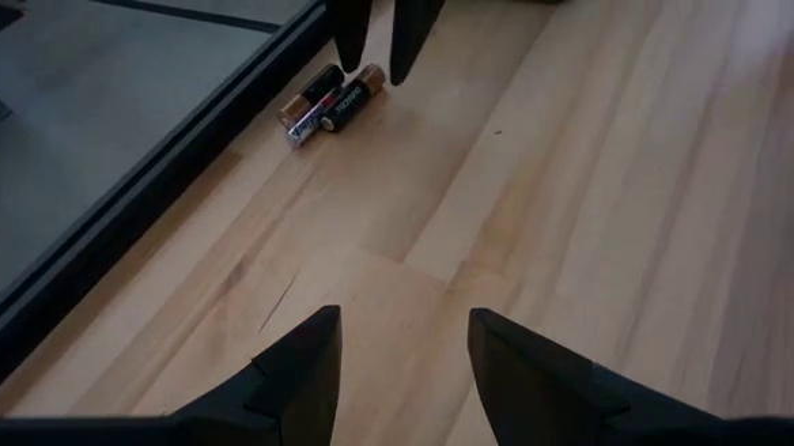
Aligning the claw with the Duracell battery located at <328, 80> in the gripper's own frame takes 3.1 centimeters to the left and 6.0 centimeters up.
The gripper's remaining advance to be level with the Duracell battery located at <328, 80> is 17.6 centimeters.
